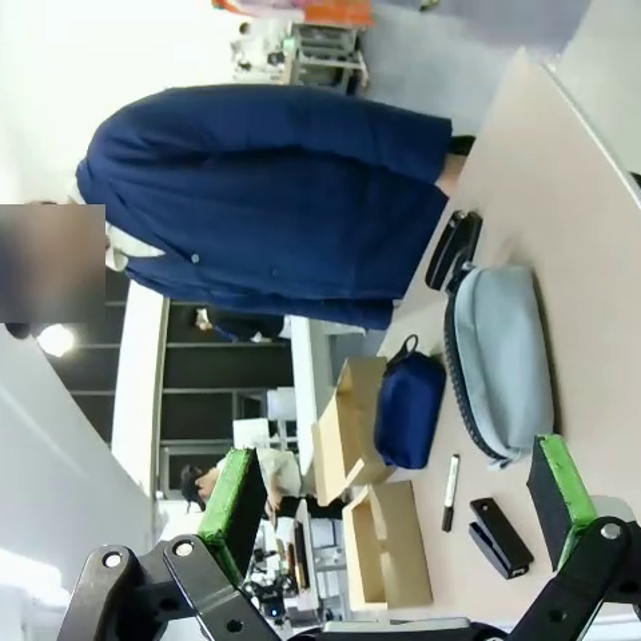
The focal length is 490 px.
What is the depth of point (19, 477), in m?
2.410
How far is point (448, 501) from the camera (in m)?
0.723
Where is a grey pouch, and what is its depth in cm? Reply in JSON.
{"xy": [501, 359], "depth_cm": 50.4}
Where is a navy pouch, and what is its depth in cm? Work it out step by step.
Position in the image: (407, 407)
Opposite edges: (379, 395), (440, 409)
Size in the image = √((440 - 379)² + (409 - 395)²) = 63 px
Real size ≈ 10.1 cm
Depth = focal length · real size / size in the image = 490 · 10.1 / 63 = 78.6 cm
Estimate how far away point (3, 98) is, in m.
3.150
